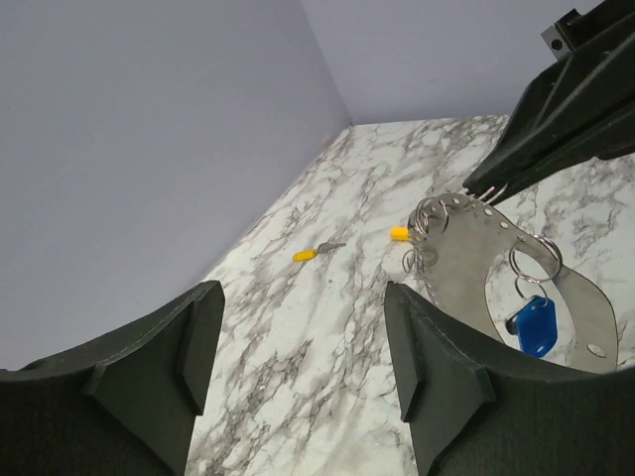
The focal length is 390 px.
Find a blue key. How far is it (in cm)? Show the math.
Location: (534, 322)
Endpoints: (520, 344), (553, 310)
Size in the image = √((553 - 520)² + (344 - 310)²) = 47 px
Physical size ≈ 2.4 cm
Distance from the camera = focal length · physical size / size in the image = 390 · 2.4 / 47 = 19.9 cm
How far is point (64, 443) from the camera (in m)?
0.062
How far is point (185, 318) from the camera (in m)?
0.113
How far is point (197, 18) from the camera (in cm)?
69.3
